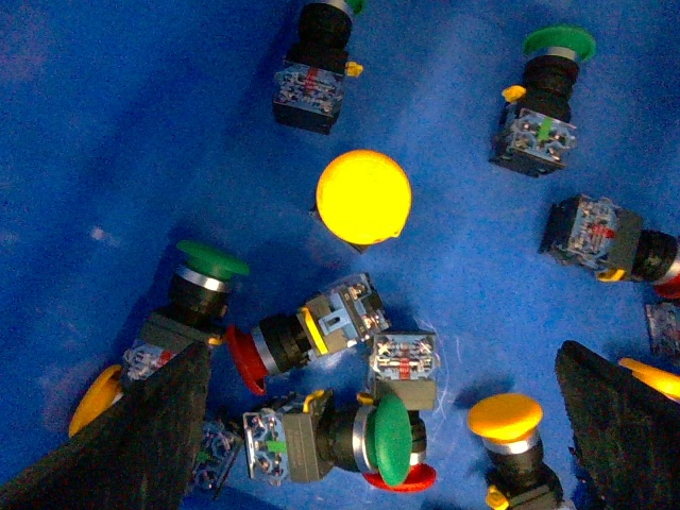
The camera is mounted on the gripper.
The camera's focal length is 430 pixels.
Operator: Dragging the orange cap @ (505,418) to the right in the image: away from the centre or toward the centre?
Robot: away from the centre
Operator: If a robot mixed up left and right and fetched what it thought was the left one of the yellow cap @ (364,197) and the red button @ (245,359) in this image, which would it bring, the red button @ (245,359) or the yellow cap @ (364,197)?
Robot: the yellow cap
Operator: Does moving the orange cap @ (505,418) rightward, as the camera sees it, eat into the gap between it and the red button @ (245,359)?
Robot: no
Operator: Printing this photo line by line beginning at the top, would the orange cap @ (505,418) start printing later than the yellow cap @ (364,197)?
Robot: yes
